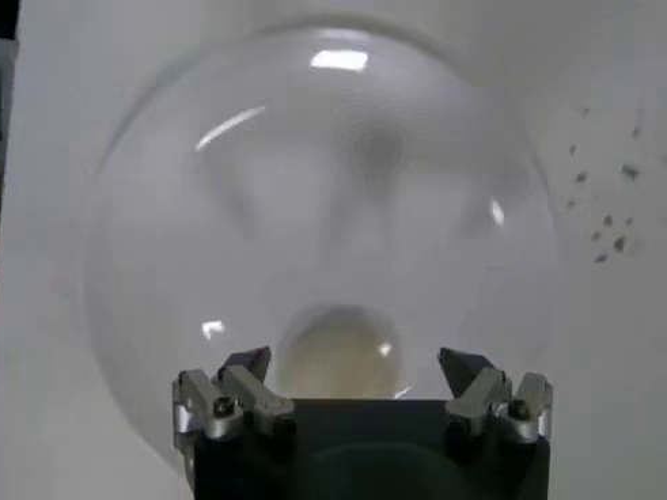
| estimated depth of the surface at x=146, y=424 | 29.5 centimetres |
| estimated depth of the baozi at x=337, y=351 | 32.1 centimetres |
| estimated depth of the surface at x=518, y=132 | 33.2 centimetres |
| estimated depth of the surface at x=208, y=332 | 31.0 centimetres |
| estimated depth of the surface at x=69, y=75 | 29.6 centimetres |
